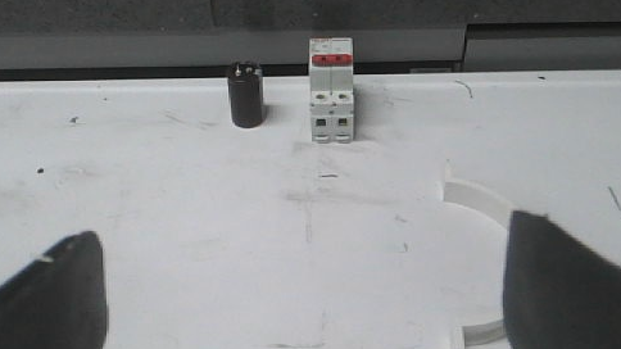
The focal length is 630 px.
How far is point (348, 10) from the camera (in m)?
0.548
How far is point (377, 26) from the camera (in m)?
0.557
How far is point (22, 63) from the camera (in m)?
0.607
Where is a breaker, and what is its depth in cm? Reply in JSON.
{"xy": [331, 54], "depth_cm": 49.7}
